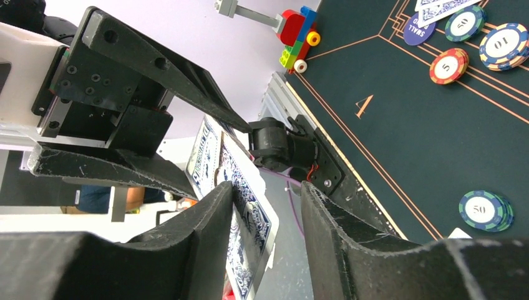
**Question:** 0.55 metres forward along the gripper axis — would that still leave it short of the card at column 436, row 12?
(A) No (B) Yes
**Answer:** (A)

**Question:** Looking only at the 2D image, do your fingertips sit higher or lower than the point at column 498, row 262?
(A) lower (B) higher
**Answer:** (B)

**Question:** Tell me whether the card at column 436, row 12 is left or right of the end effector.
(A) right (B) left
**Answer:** (A)

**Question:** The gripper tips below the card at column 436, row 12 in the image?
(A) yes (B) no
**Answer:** (A)

